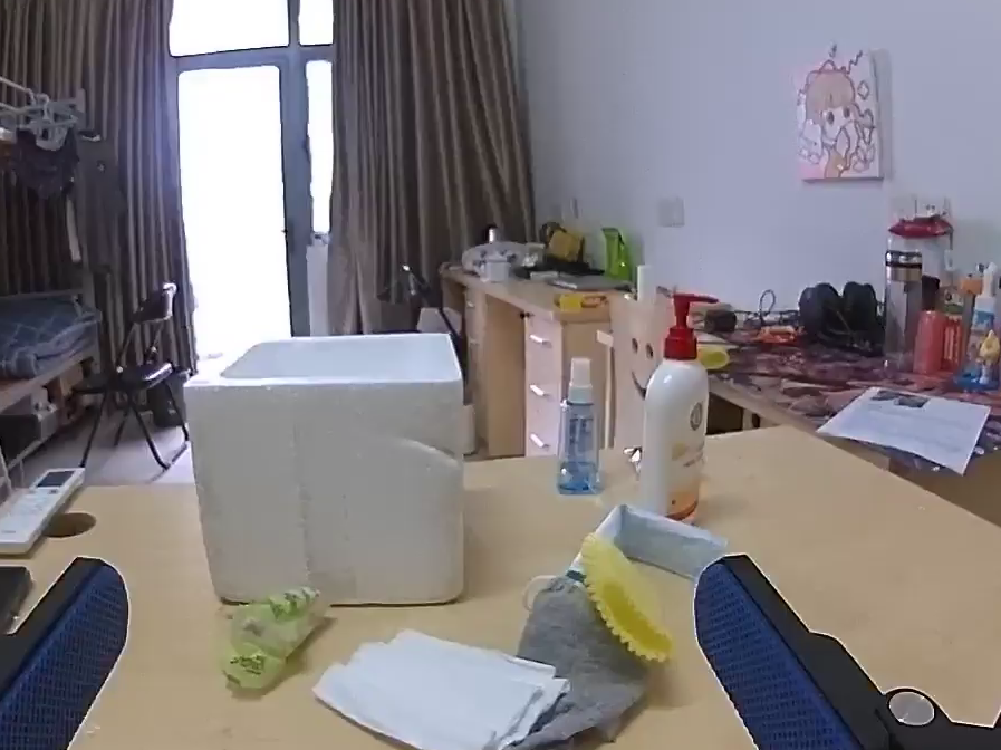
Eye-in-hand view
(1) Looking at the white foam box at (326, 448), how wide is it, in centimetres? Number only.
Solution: 17.5
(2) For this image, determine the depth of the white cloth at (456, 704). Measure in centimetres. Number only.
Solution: 32.3
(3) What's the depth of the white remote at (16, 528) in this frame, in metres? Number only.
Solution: 0.529
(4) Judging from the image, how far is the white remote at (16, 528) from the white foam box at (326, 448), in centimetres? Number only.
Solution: 32.9
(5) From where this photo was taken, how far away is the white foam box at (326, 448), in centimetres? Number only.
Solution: 43.0
